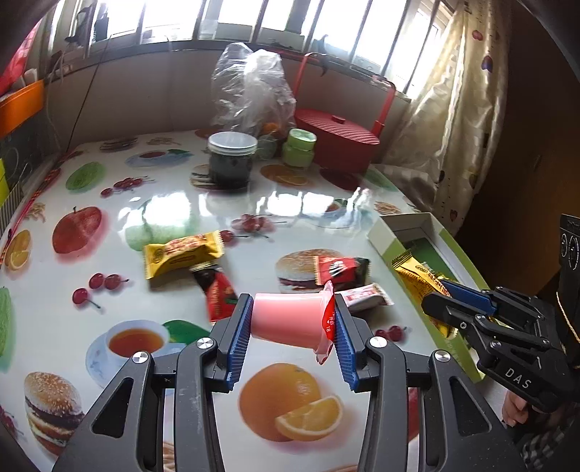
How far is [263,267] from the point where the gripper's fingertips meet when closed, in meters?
0.096

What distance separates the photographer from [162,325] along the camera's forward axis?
0.504 feet

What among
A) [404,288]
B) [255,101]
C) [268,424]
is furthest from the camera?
[255,101]

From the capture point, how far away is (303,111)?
0.448 metres

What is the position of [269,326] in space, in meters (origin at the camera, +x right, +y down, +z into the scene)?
(-0.009, 0.040, 0.103)

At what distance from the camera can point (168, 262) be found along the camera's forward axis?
0.181 metres

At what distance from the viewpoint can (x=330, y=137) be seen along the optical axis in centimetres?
38.4

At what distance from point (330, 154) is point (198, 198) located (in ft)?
0.880

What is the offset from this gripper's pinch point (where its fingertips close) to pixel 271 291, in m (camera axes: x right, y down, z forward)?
(-0.015, 0.010, 0.074)

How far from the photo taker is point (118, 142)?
1.114 ft

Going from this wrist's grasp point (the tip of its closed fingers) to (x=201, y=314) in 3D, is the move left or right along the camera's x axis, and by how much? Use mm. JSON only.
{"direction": "left", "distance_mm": 73}

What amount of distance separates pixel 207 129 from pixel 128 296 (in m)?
0.429

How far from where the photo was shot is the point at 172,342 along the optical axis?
147 mm

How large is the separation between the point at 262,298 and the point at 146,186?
266mm

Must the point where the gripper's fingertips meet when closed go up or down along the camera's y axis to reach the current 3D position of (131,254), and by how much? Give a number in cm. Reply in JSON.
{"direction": "up", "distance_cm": 2.4}

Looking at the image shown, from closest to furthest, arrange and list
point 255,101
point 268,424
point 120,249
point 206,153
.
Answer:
point 268,424, point 120,249, point 255,101, point 206,153

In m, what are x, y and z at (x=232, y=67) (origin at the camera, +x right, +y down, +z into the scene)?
(-0.096, -0.307, 0.289)

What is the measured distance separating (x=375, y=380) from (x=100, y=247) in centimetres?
26.8

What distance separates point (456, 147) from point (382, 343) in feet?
2.492

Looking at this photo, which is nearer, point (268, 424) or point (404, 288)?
point (268, 424)

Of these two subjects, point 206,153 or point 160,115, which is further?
point 160,115

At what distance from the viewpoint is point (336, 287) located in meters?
0.224

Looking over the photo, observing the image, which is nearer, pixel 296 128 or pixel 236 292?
pixel 236 292

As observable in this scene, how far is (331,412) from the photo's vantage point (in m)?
0.136

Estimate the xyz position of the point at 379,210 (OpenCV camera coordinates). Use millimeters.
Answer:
(158, -57, 358)

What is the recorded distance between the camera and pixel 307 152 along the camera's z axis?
36.4 centimetres

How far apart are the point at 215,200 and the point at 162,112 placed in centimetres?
33.8
